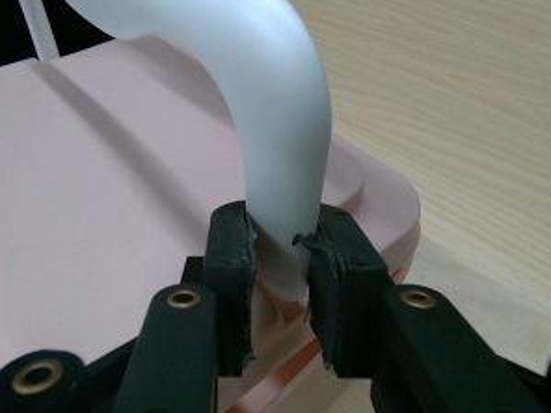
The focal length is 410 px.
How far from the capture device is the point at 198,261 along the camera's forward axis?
0.281ft

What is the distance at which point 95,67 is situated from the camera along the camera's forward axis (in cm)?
20.2

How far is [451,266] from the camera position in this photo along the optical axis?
296 mm

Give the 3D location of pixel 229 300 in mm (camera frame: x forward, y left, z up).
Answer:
(74, 8, -17)

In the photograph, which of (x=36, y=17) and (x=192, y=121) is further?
(x=36, y=17)

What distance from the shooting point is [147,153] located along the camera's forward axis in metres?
0.16

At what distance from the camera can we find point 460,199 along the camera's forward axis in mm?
324

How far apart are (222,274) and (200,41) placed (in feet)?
0.14

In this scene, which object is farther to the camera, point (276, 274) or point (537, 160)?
point (537, 160)

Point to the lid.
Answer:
(80, 173)

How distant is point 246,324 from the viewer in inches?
2.96

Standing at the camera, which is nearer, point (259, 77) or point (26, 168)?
point (259, 77)

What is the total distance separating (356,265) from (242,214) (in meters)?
0.03

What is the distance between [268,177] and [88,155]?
0.11 m

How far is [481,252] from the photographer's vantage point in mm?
298

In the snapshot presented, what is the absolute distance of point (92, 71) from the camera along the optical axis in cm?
20.0

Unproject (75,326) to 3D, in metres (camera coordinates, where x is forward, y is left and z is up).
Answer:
(0.093, 0.048, -0.029)

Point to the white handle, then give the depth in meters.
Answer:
(268,99), 0.073 meters

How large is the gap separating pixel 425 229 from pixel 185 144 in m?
0.22
